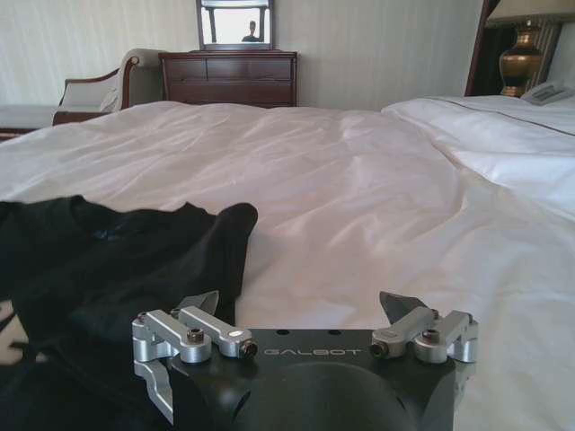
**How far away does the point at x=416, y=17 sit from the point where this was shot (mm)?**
It's about 3084 mm away.

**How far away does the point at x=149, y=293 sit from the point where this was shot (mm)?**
It's about 324 mm away.

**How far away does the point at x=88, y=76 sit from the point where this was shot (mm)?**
It's about 3512 mm away.

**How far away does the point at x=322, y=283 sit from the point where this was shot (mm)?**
It's about 353 mm away.

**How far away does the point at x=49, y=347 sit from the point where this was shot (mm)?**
It's about 256 mm away.

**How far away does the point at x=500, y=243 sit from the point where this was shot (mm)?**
It's about 392 mm away.

